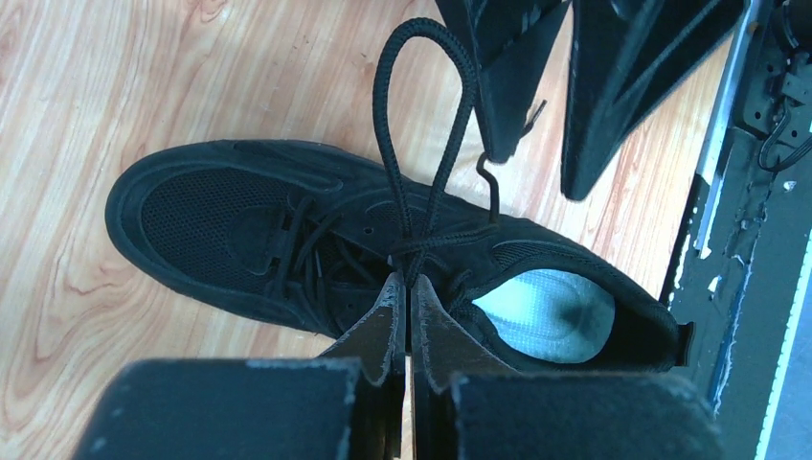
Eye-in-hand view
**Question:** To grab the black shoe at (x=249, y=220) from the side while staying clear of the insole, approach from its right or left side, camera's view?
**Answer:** left

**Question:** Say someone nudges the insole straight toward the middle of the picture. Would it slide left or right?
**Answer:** left

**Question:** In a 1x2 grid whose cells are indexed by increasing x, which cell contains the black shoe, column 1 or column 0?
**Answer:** column 0

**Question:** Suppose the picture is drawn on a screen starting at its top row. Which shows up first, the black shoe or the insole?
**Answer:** the black shoe

